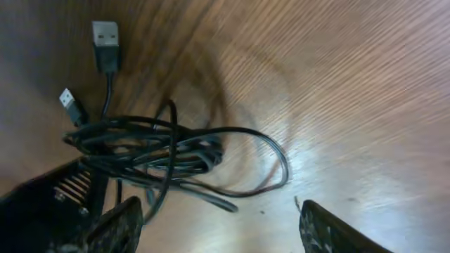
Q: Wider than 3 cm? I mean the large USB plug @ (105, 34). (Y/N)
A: N
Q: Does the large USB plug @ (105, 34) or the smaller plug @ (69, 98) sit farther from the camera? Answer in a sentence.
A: I'd go with the smaller plug.
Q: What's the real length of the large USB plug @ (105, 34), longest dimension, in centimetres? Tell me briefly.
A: Around 3.3 cm, longest side.
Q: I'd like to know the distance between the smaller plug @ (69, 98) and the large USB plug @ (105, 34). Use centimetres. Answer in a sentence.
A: It's about 8.6 cm.
